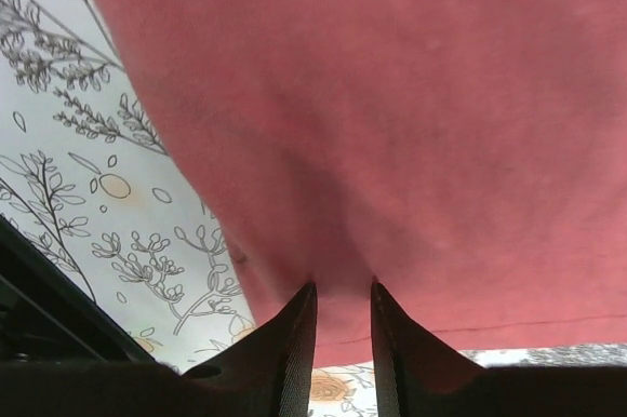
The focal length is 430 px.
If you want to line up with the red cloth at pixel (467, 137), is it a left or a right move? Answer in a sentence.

Relative to the end effector, the red cloth at pixel (467, 137) falls on the right.

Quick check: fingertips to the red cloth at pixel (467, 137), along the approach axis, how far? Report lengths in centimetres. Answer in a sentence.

The red cloth at pixel (467, 137) lies ahead of the gripper tips, along the gripper axis, by 0.9 cm.

